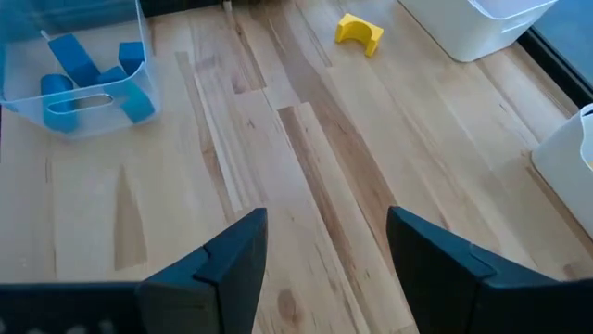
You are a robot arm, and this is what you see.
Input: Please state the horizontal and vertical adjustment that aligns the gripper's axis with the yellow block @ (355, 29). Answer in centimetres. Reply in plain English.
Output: In the gripper's own frame, pointing the fingers straight at the yellow block @ (355, 29) calls for a shift of 6.6 centimetres to the right and 9.1 centimetres up.
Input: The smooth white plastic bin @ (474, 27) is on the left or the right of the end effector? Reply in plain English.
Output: The side of the gripper that the smooth white plastic bin @ (474, 27) is on is the right.
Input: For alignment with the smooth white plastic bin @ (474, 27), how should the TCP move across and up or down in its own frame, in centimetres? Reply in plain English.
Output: The in-plane displacement from the gripper axis to the smooth white plastic bin @ (474, 27) amounts to 21.8 centimetres to the right and 9.1 centimetres up.
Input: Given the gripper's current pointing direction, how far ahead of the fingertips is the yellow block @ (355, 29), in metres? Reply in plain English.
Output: Moving straight along its axis, the tool tip reaches the level of the yellow block @ (355, 29) after 0.389 metres.
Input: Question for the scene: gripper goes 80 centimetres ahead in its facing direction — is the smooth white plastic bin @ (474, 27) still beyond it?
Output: no
